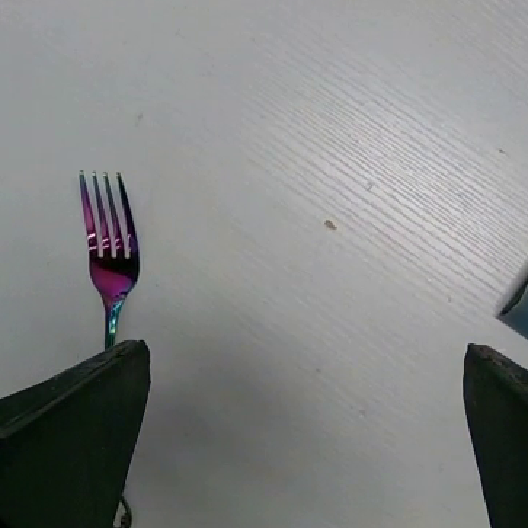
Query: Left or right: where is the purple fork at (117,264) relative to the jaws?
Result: left
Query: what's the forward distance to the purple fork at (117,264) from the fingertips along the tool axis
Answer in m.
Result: 0.122 meters
